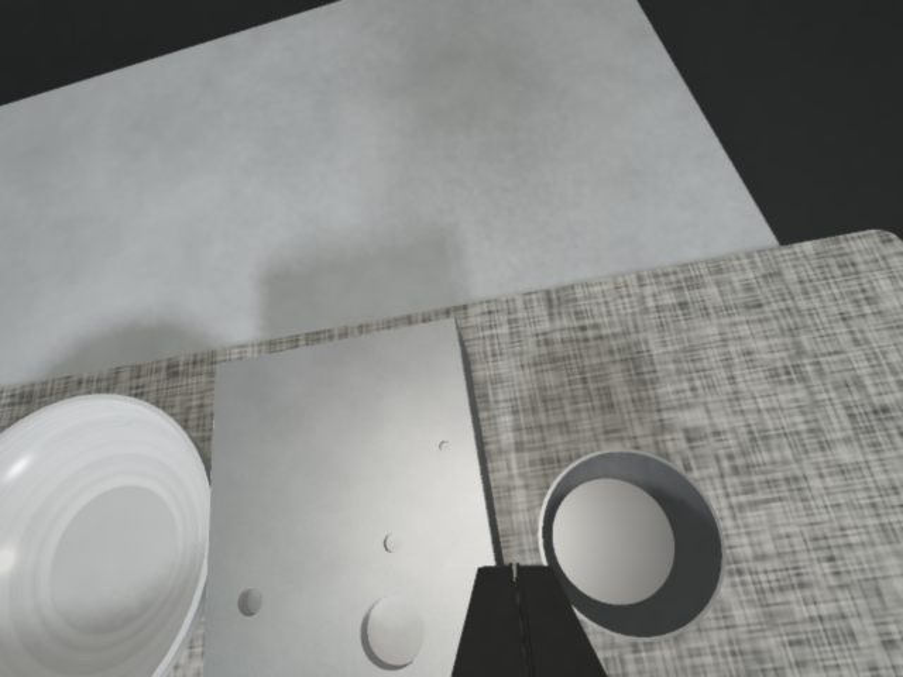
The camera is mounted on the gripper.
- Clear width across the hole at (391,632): 1.0in
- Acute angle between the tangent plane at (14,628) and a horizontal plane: 28°
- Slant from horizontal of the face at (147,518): 0°
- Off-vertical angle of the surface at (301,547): 90°
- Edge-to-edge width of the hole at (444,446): 0.2in
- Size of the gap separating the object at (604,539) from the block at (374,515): 0.7in
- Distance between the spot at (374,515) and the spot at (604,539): 4.2in
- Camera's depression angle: 67°
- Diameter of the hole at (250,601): 0.4in
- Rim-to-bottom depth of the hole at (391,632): 0.4in
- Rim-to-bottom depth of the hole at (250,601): 0.3in
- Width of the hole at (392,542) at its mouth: 0.3in
